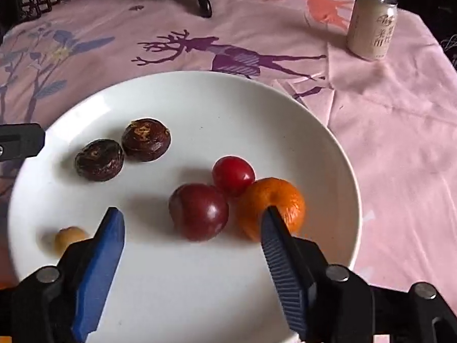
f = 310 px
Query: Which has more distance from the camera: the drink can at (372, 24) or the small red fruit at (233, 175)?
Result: drink can
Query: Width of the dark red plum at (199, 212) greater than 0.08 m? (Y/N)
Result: N.
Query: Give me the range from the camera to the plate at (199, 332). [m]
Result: 0.162
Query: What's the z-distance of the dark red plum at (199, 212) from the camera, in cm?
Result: 19.2
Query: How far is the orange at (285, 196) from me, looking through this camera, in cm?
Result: 19.3
